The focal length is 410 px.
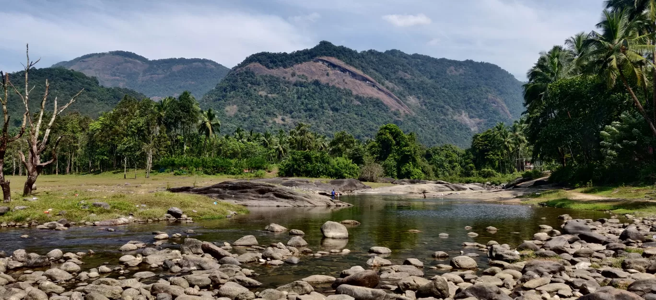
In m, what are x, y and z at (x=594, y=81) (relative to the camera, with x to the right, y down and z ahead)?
(32.24, -8.33, 49.50)

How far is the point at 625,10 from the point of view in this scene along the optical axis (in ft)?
128

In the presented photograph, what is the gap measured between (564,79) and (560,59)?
575 inches

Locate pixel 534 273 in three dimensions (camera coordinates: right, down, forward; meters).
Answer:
(6.34, 3.79, 12.55)

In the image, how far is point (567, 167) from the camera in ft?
185

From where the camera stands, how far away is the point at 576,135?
50781 mm

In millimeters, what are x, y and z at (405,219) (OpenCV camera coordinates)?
(6085, 5411, 31938)

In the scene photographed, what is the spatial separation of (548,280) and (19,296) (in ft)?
45.9

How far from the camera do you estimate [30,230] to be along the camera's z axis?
835 inches

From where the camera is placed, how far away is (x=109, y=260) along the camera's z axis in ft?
49.0

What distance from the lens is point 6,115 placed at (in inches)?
992

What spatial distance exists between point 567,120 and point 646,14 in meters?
17.7

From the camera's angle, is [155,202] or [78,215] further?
[155,202]

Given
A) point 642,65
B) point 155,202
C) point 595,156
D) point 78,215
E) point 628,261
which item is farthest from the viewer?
point 595,156

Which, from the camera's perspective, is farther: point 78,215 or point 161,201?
point 161,201

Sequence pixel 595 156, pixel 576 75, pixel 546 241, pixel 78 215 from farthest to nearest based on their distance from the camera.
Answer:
pixel 576 75, pixel 595 156, pixel 78 215, pixel 546 241

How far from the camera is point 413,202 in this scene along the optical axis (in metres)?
52.4

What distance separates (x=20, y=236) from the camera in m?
19.1

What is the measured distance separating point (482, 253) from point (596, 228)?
10.2m

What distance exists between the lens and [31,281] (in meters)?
11.7

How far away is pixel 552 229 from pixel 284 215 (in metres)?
19.2

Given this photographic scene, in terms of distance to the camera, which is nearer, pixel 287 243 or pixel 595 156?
pixel 287 243

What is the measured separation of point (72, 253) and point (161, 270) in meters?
4.22
